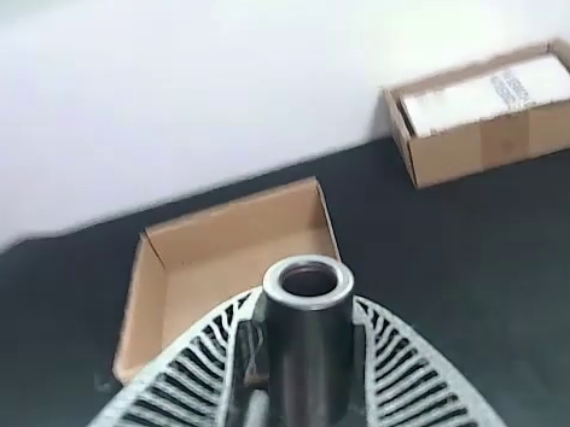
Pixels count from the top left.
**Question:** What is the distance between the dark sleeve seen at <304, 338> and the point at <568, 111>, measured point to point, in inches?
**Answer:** approximately 16.5 in

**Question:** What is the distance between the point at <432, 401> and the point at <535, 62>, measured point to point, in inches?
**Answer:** approximately 20.1 in

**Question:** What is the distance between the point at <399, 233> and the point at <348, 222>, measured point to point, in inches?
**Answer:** approximately 2.0 in

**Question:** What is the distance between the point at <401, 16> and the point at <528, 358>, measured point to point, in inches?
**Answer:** approximately 13.1 in

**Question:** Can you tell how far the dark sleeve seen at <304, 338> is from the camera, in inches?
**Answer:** approximately 4.6 in

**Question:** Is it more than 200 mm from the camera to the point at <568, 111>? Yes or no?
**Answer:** yes

